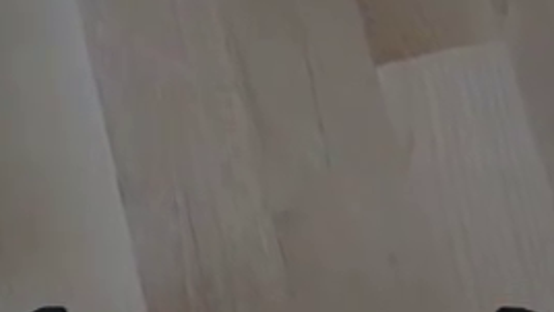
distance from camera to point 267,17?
Approx. 8.8 inches.
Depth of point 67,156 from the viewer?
Approx. 8.1 inches.
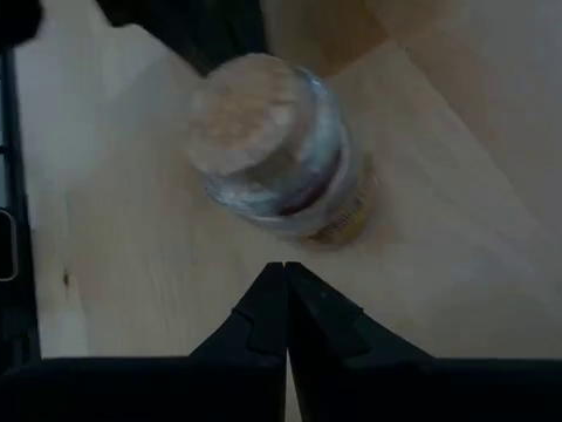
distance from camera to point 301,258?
Approx. 5.4 inches.
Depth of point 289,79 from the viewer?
Approx. 3.3 inches.
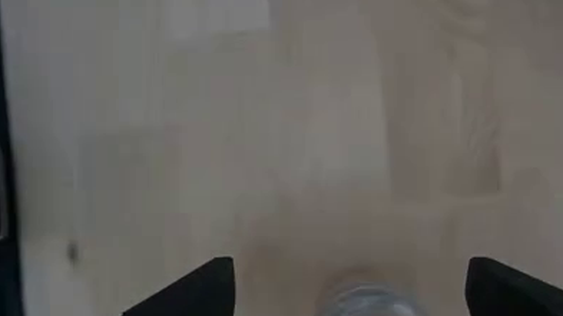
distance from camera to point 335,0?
Approx. 7.9 inches.
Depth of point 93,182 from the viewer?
Approx. 8.2 inches.
